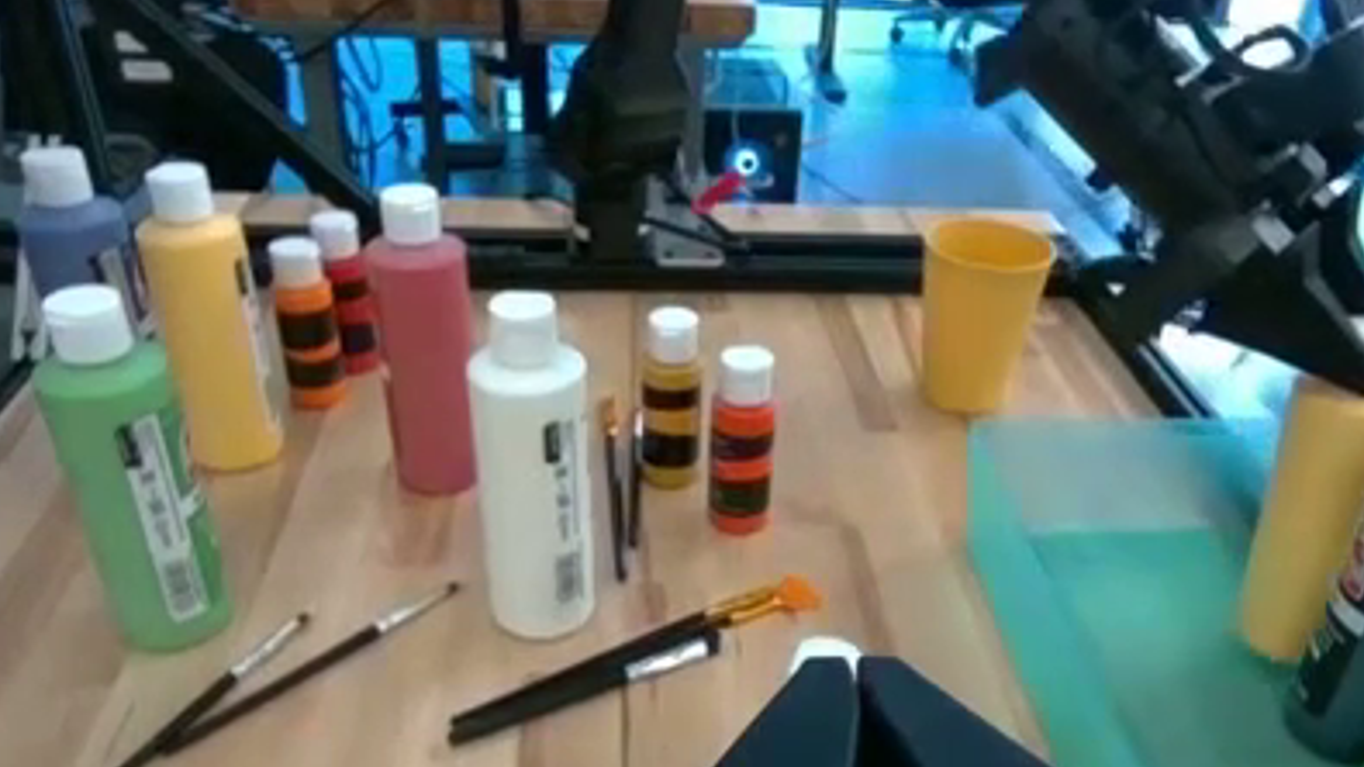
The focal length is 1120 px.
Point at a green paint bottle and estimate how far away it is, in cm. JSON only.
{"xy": [108, 405], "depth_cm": 43.1}
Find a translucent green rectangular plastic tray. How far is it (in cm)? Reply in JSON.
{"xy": [1106, 502], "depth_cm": 61.5}
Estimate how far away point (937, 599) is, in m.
0.57
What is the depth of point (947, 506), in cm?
63.9
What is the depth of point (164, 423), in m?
0.45
